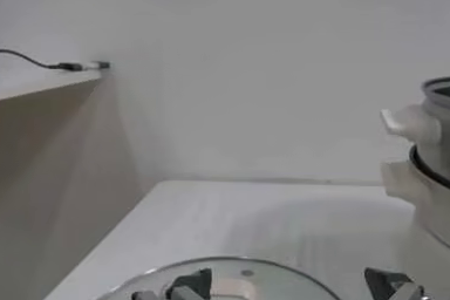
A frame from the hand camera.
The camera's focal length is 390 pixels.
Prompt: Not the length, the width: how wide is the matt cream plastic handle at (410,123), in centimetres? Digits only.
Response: 4.6

